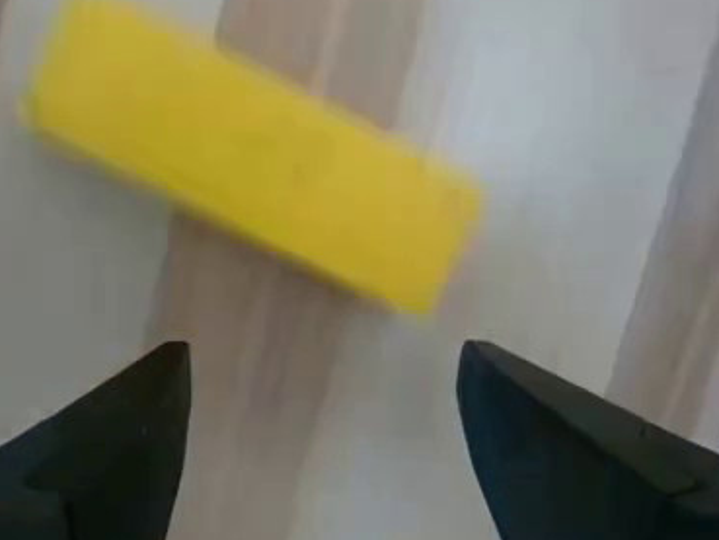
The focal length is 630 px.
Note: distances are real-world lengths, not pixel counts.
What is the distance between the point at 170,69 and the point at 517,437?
0.250 feet

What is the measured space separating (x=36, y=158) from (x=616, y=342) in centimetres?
12.0

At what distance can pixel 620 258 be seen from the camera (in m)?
0.13

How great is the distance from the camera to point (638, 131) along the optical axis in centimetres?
12.8

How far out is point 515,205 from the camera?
12.7 centimetres

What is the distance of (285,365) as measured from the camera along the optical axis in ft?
0.41

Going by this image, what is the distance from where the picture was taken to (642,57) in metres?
0.13

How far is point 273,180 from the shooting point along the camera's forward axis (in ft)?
0.34

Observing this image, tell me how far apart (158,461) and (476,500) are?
0.08 m

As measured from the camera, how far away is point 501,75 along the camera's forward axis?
4.87 inches

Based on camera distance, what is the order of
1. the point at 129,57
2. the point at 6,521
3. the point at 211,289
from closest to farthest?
the point at 6,521 → the point at 129,57 → the point at 211,289

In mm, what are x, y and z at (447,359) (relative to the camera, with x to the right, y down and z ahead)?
(17, 18, 130)

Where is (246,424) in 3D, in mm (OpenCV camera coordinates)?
(-23, 31, 126)

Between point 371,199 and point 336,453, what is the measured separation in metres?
0.05

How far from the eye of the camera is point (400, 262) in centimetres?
10.8

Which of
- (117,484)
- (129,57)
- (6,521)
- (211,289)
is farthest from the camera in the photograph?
(211,289)

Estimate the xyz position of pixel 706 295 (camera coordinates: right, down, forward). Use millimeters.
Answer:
(67, 5, 134)

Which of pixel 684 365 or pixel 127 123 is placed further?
pixel 684 365

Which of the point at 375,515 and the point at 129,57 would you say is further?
the point at 375,515

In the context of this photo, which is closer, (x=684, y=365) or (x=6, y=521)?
(x=6, y=521)

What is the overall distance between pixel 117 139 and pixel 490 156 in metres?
0.07

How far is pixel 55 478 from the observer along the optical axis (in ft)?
0.19
